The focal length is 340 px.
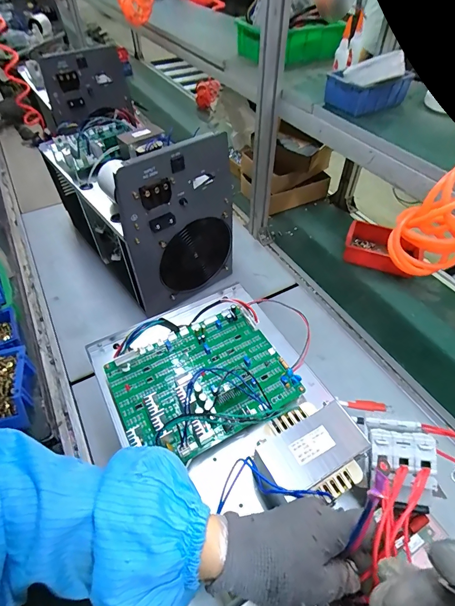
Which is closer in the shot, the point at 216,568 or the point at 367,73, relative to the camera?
the point at 216,568

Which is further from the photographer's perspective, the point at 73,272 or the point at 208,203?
the point at 73,272

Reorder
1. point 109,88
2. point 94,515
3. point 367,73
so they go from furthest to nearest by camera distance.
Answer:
point 109,88 → point 367,73 → point 94,515

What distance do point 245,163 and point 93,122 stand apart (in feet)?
1.70

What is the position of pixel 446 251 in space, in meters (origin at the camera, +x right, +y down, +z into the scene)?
(0.285, -0.067, 0.445)

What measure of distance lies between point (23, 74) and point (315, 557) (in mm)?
1500

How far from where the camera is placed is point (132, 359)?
1.477 feet

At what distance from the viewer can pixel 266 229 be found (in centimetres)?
100.1

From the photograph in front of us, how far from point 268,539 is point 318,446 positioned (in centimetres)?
9.9

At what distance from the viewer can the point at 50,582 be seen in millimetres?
231

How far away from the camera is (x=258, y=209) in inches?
37.47

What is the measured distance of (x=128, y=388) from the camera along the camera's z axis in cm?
42.5

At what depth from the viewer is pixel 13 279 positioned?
84.8 cm

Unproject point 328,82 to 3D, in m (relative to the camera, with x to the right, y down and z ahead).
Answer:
(0.191, -0.417, 0.644)

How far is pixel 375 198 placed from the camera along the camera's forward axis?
1281 millimetres

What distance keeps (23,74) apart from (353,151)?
115.0cm

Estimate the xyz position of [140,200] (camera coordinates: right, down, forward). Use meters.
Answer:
(-0.154, -0.182, 0.606)

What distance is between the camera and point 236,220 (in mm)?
1048

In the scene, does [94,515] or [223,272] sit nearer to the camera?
[94,515]

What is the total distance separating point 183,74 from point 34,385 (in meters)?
1.86

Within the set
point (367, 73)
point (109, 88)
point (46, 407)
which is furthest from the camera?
point (109, 88)

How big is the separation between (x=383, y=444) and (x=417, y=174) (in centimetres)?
44.3

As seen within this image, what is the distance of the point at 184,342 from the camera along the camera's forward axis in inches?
18.53
